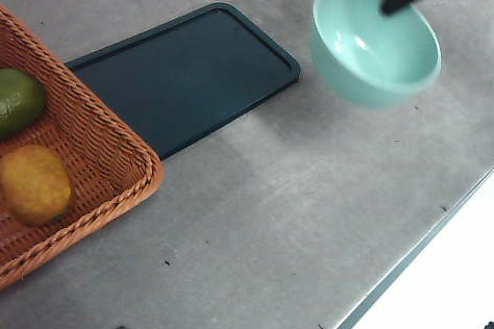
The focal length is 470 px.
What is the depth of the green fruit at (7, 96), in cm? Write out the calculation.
Real span ≈ 6.4 cm
Endpoints: (7, 68), (7, 137)
Span in pixels = 137 - 68 = 69 px
Depth = focal length * real span / span in pixels = 470 * 6.4 / 69 = 43.6 cm
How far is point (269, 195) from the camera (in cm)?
51.0
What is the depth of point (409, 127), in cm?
61.5
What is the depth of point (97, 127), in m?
0.443
